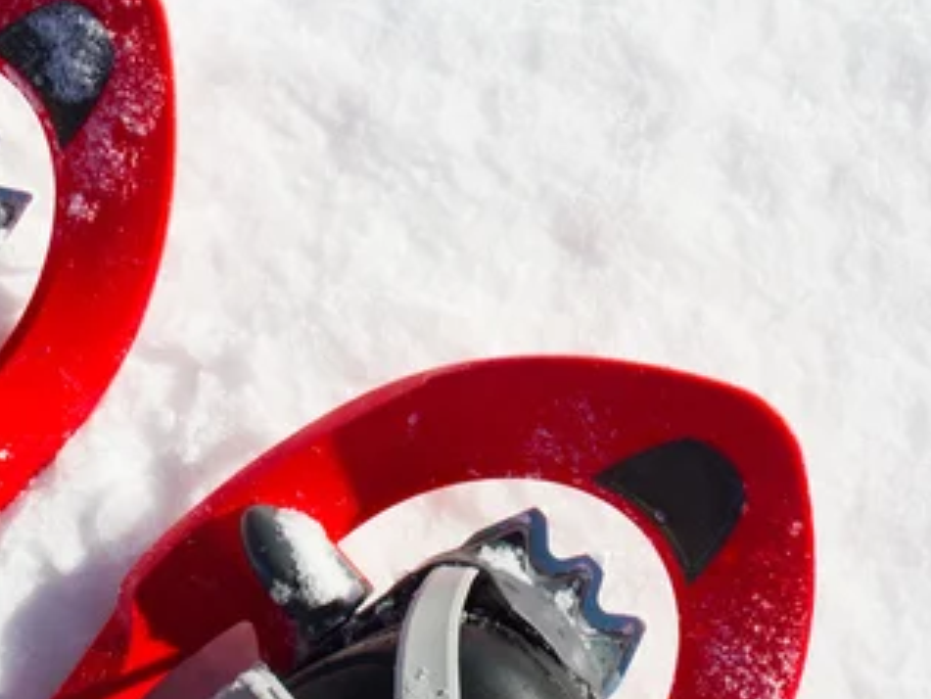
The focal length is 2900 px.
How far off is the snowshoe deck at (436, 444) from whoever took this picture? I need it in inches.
43.0

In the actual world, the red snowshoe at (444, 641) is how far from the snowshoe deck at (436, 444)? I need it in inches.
4.2

